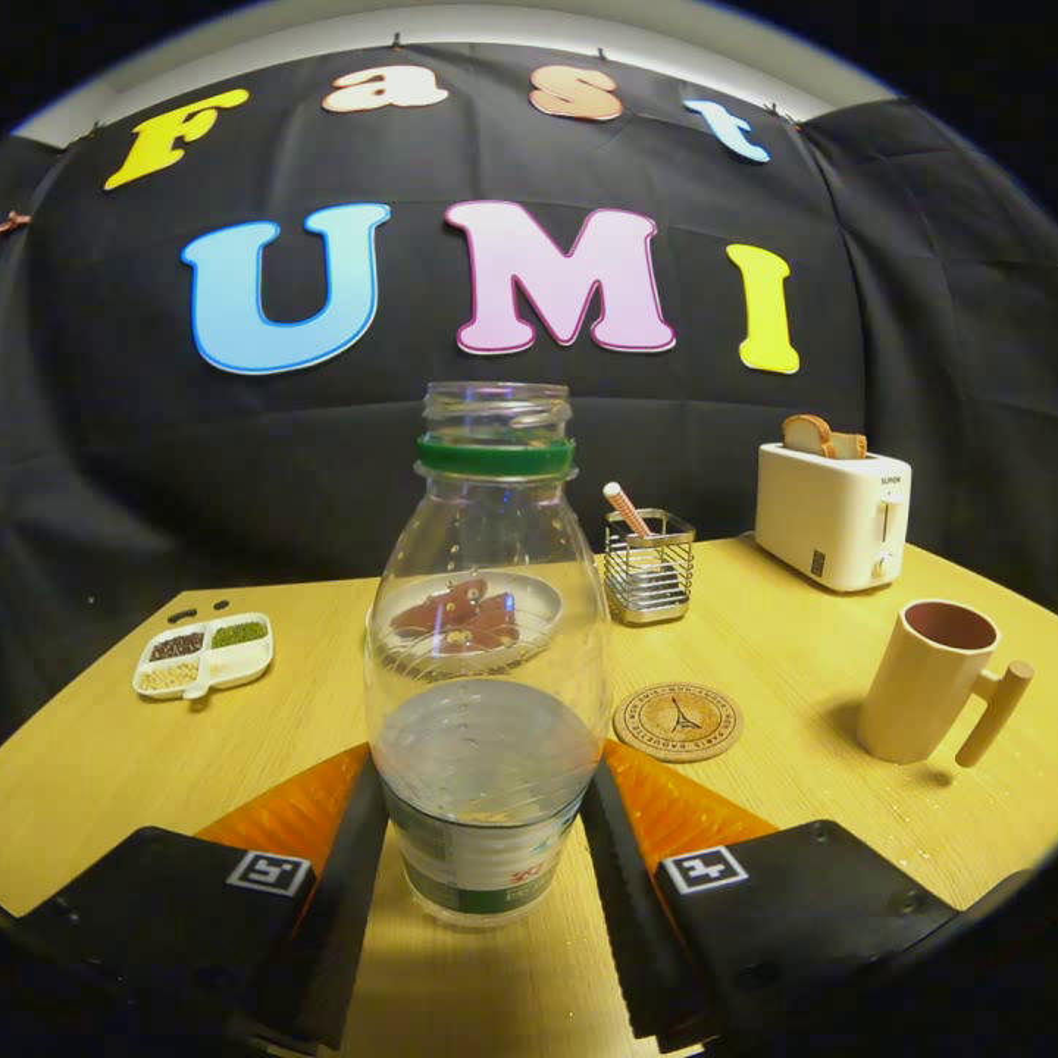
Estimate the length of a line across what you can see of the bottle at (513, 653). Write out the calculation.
Physical size ≈ 5.2 cm
Opposite edges: (366, 653), (603, 653)
Apparent size = 603 - 366 = 237 px
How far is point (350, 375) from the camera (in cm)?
61.7
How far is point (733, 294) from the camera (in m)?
0.69
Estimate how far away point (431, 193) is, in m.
0.54
